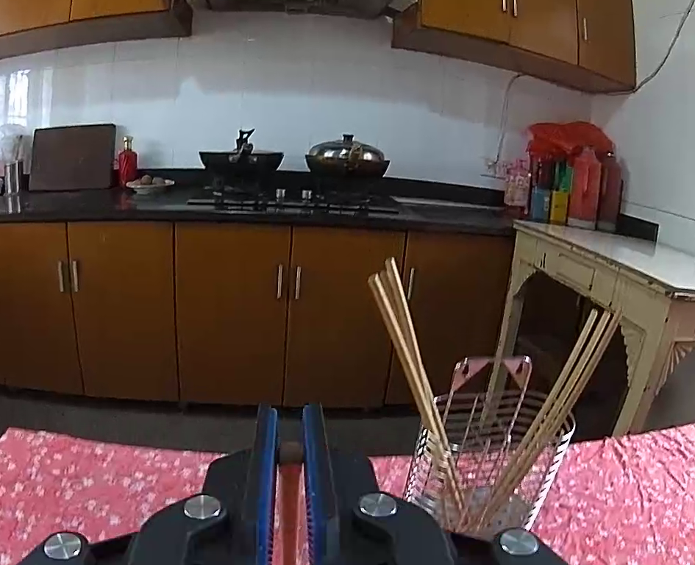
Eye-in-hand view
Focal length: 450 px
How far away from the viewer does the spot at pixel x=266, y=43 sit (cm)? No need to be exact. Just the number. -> 176
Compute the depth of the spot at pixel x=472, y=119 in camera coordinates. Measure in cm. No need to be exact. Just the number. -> 200
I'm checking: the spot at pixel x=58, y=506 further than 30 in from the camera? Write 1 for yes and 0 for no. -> 0
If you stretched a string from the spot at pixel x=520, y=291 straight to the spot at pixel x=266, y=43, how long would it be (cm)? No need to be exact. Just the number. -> 144
